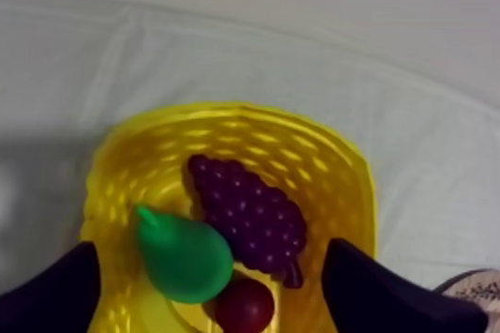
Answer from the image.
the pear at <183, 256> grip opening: 74 millimetres
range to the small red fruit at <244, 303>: 259 millimetres
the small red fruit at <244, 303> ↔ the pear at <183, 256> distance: 59 millimetres
